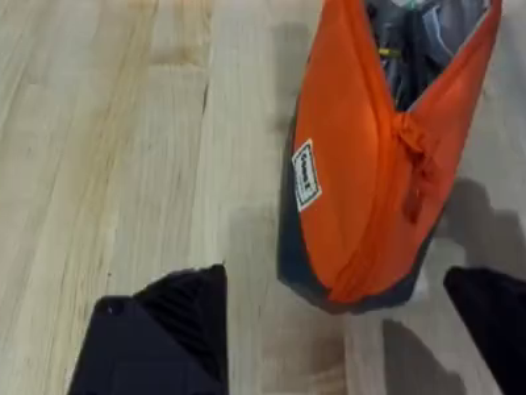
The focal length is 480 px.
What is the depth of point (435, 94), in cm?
22.6
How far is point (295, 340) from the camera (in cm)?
26.6
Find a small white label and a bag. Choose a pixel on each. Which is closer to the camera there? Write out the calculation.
Small white label: pixel (307, 186), depth ≈ 26.5 cm
Bag: pixel (378, 145), depth ≈ 21.6 cm
Compare the depths: 21.6 < 26.5
Closer to the camera: bag
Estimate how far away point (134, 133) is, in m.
0.332
